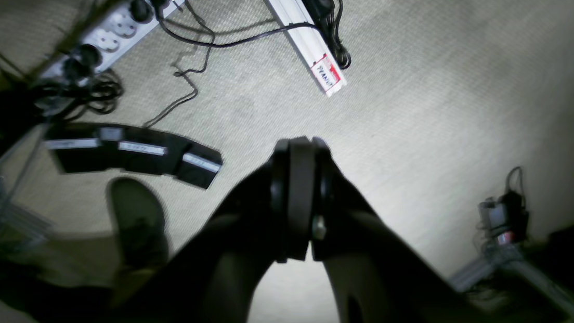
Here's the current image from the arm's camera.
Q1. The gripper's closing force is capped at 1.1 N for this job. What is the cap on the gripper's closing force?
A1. The closing force is capped at 1.1 N.

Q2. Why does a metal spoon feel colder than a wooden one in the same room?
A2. Metal conducts heat away from your hand faster than wood does.

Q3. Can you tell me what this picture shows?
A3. It looks down past a dark gripper at a pale floor with a white strip, loose black cables, some black objects with pale strips, and what looks like a shoe.

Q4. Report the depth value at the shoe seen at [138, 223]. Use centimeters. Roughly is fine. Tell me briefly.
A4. The depth at the shoe seen at [138, 223] is 81 cm.

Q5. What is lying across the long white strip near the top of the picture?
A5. A thin black cable lies across the white strip.

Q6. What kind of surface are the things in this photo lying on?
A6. They are lying on a plain, light grey-beige floor.

